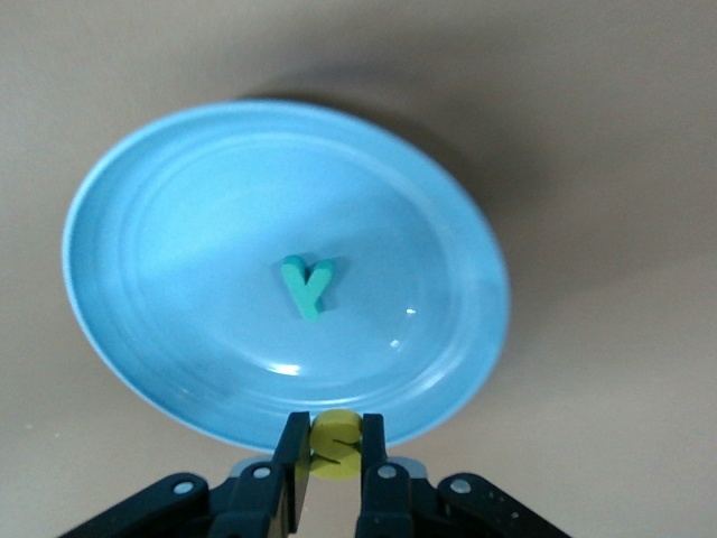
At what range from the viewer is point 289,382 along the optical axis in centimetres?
24.5

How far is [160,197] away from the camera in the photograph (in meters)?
0.19

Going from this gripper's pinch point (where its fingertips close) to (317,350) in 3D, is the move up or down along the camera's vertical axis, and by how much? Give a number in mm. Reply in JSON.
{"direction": "up", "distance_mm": 22}

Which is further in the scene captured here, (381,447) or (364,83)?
(364,83)

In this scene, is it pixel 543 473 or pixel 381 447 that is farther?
pixel 543 473

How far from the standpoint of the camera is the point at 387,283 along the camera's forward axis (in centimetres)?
20.6

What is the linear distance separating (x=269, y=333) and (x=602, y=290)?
16.9 centimetres

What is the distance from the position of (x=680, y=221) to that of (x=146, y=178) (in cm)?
23.1

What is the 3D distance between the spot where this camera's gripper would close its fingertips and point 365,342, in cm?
6.9

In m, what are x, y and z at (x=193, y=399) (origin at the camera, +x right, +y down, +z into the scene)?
(-0.094, 0.070, 0.241)

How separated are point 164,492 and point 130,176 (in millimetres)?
123

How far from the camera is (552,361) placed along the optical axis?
238mm

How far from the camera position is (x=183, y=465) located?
0.31 meters

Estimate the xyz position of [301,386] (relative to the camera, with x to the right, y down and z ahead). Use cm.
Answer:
(-3.4, 6.3, 24.6)

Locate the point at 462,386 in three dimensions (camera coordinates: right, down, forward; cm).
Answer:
(5.0, 5.6, 21.7)

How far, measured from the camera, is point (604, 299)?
8.43 inches

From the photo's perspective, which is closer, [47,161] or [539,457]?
[47,161]

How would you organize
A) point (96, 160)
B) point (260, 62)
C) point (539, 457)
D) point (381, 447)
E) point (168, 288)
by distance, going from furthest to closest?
point (539, 457) → point (168, 288) → point (96, 160) → point (260, 62) → point (381, 447)

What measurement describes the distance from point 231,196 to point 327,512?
0.26 meters

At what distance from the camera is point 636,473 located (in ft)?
0.94

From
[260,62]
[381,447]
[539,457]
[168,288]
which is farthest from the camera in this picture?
[539,457]

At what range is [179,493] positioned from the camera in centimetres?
10.6

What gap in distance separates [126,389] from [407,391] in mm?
174

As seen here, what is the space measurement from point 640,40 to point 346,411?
0.17 meters

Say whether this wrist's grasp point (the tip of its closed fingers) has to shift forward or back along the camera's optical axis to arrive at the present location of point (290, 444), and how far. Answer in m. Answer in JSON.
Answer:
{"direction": "back", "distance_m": 0.028}

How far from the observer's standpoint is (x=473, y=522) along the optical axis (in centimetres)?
9.8

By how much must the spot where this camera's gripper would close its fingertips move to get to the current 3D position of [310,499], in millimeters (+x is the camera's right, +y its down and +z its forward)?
(-28, 106, 158)
